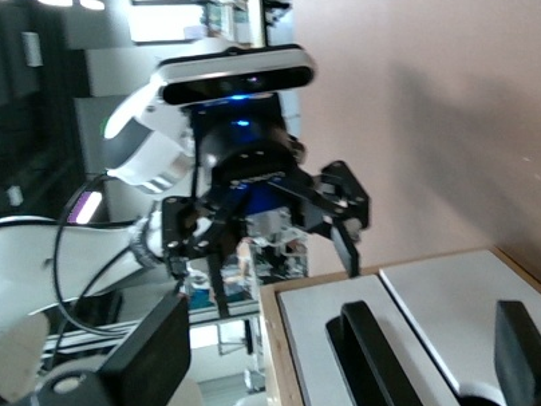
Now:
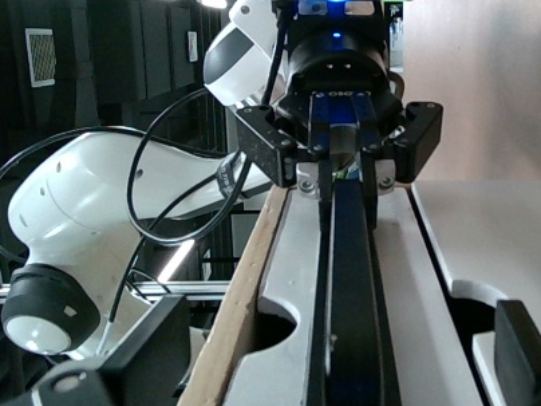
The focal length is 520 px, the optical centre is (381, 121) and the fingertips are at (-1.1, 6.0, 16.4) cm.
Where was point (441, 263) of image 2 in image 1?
[441, 364]
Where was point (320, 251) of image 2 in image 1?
[344, 371]
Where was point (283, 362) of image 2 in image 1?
out of view
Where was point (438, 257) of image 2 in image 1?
[436, 358]
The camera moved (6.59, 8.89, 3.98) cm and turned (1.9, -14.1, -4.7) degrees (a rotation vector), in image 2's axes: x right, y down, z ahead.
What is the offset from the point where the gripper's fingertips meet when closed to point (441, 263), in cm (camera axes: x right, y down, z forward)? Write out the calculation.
Match in image 1: (441, 364)
Lens distortion: small
Without the rotation = (441, 364) rotated by (-1.9, 14.1, 4.7) degrees = (556, 410)
Parallax in y = 410 - 263 = 147 px
Pixels from centre = 410 - 121 = 289 px
Depth = (focal length · move down - pixels from centre · move ahead) / parallax = (520 · 8.89 - 289 · 3.98) / 147 = (4622.8 - 1150.22) / 147 = 3472.58 / 147 = 23.6 cm
Right of the camera = (x - centre x) · depth / focal length = (441 - 381) · 23.6 / 520 = 2.7 cm
Down from the camera = (y - centre y) · depth / focal length = (263 - 121) · 23.6 / 520 = 6.4 cm
From the fingertips = (right, down, depth) - fingertips = (2.7, 6.4, 23.6) - (-1.1, 6.0, 16.4) = (3.8, 0.4, 7.2) cm
Between the fingers? no
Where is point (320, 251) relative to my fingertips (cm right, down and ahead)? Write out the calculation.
Match in image 1: (344, 371)
Lens distortion: small
Without the rotation = (344, 371) rotated by (-1.9, 14.1, 4.7) degrees = (451, 396)
Parallax in y = 396 - 251 = 145 px
Pixels from centre = 396 - 121 = 275 px
Depth = (focal length · move down - pixels from centre · move ahead) / parallax = (520 · 8.89 - 275 · 3.98) / 145 = (4622.8 - 1094.5) / 145 = 3528.3 / 145 = 24.3 cm
Right of the camera = (x - centre x) · depth / focal length = (320 - 381) · 24.3 / 520 = -2.9 cm
Down from the camera = (y - centre y) · depth / focal length = (251 - 121) · 24.3 / 520 = 6.1 cm
From the fingertips = (right, down, depth) - fingertips = (-2.9, 6.1, 24.3) - (-1.1, 6.0, 16.4) = (-1.8, 0.1, 7.9) cm
Between the fingers? no
